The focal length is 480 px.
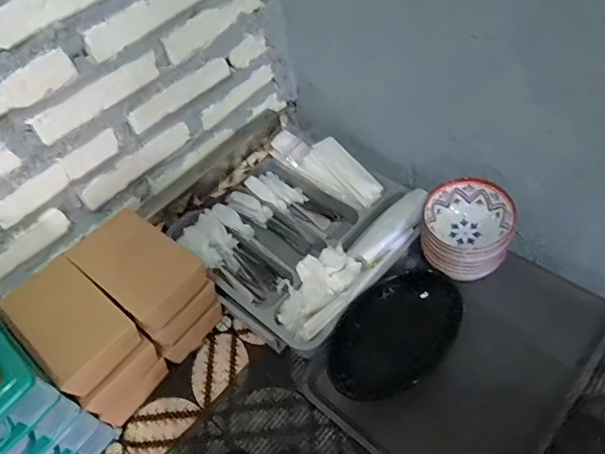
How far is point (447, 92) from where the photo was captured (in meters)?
0.690

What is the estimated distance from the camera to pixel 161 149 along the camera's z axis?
0.776 metres

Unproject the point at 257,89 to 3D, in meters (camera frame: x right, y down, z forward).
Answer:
(-0.082, -0.247, 0.871)

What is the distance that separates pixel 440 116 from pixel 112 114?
484mm

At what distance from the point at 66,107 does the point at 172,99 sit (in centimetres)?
16.2

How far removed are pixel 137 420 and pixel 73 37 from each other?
51.1 centimetres

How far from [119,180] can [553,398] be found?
683 millimetres

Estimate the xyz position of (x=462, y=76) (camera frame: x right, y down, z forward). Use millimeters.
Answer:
(215, -202, 649)

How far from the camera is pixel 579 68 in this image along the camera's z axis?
1.809 ft

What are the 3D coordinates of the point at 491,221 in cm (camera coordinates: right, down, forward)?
(26.5, -0.8, 67.8)

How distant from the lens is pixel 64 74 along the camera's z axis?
611 mm

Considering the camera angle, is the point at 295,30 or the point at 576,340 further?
the point at 295,30

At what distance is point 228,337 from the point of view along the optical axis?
2.404 feet

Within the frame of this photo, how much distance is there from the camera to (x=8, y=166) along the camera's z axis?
612mm

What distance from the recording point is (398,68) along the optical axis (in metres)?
0.714

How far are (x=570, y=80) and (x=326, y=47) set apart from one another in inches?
14.43

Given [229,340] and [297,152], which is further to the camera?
[297,152]

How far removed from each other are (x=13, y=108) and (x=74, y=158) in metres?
0.108

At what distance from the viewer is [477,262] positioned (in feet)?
2.149

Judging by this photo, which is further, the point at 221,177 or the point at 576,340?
the point at 221,177

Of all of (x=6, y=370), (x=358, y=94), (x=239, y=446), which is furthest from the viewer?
(x=358, y=94)

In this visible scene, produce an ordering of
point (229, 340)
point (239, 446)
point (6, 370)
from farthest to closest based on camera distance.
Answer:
point (229, 340) → point (239, 446) → point (6, 370)

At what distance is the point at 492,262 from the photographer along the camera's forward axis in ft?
2.126
